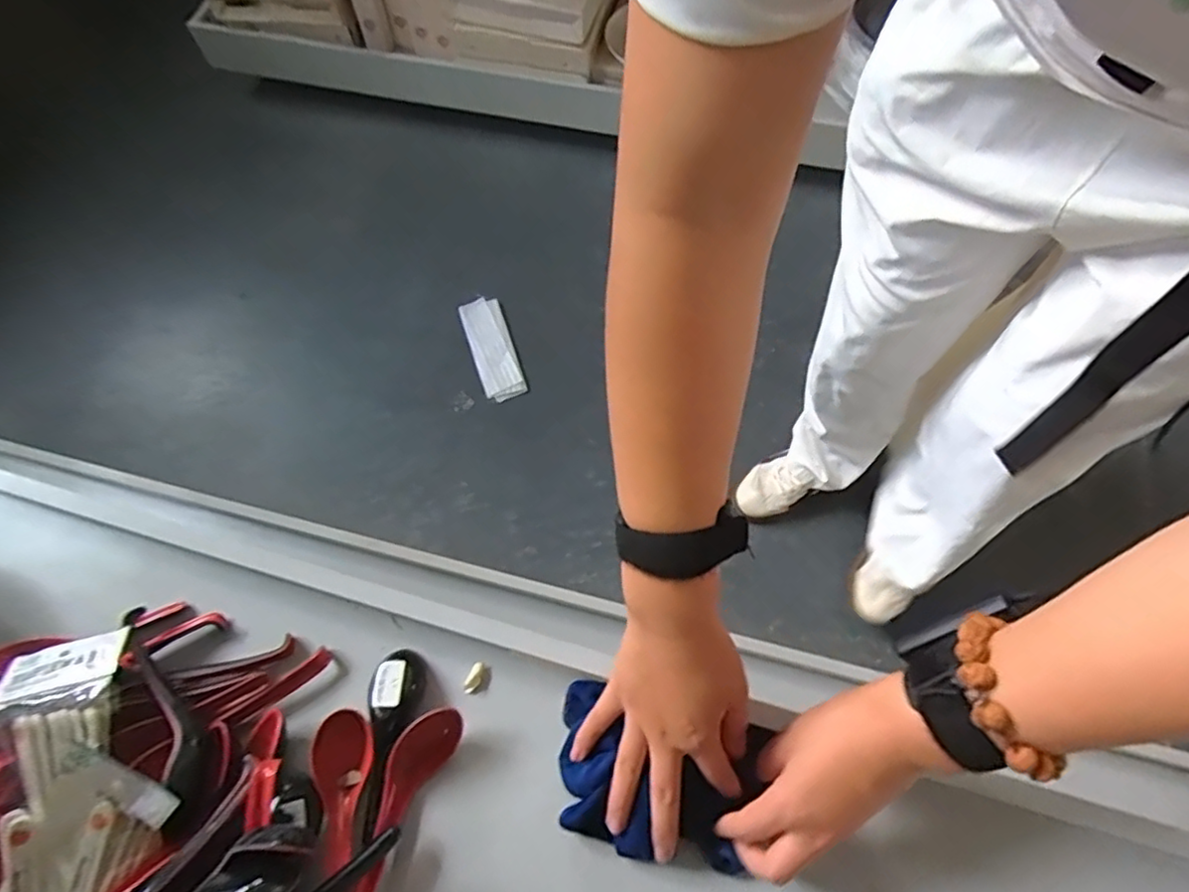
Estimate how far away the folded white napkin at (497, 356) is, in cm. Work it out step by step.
Edge pixels: (476, 298), (509, 399)
Physical size ~ 21.5 cm
Size in pixels = sqrt((509 - 476)**2 + (399 - 298)**2) = 106 px
Focal length ~ 620 px
Distance from the camera = focal length * physical size / size in pixels = 620 * 21.5 / 106 = 125.8 cm
